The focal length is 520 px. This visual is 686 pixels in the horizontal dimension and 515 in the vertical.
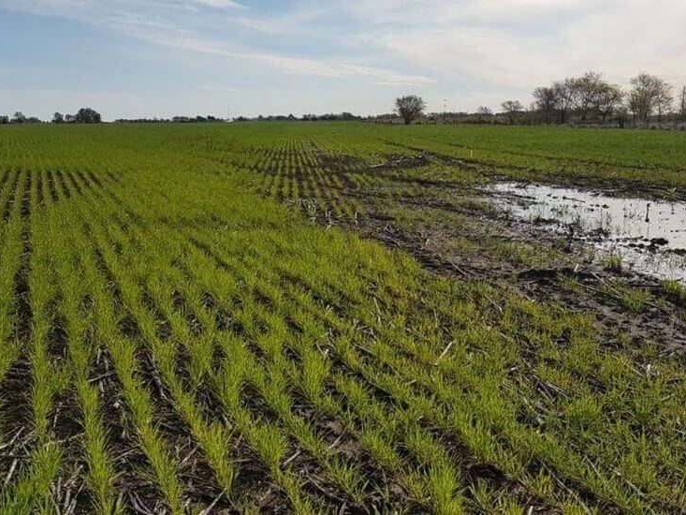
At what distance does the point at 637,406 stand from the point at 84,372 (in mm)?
4921

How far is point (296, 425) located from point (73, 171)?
68.6 ft

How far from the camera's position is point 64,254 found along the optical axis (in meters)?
9.06

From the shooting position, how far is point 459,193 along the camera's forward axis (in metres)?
17.1

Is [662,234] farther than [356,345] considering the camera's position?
Yes

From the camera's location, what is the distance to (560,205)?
14.6 metres

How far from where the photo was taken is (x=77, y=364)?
5.20 metres

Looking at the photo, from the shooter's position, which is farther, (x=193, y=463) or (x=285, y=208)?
(x=285, y=208)

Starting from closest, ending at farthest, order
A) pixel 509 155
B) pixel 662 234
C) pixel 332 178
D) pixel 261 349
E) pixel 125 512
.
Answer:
pixel 125 512 → pixel 261 349 → pixel 662 234 → pixel 332 178 → pixel 509 155

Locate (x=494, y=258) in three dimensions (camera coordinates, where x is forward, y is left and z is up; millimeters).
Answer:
(9186, -2738, -25)

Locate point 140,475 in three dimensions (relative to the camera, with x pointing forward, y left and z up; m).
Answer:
(3.64, 1.36, -1.48)

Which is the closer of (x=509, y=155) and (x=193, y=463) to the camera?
(x=193, y=463)

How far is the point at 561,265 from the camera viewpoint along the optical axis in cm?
855

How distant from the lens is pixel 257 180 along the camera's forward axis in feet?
67.3

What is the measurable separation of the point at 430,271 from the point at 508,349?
10.7 ft

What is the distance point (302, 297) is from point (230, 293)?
1037mm

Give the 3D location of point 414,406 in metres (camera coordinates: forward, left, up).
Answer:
(4.30, -0.60, -1.25)

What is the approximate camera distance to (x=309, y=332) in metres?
5.96

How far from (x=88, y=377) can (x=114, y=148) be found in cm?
3565

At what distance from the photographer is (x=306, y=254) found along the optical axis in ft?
30.6

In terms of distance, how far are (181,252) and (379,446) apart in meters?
6.62

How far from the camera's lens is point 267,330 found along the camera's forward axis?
6.16 meters

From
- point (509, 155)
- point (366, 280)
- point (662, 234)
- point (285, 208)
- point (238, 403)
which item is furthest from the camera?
point (509, 155)
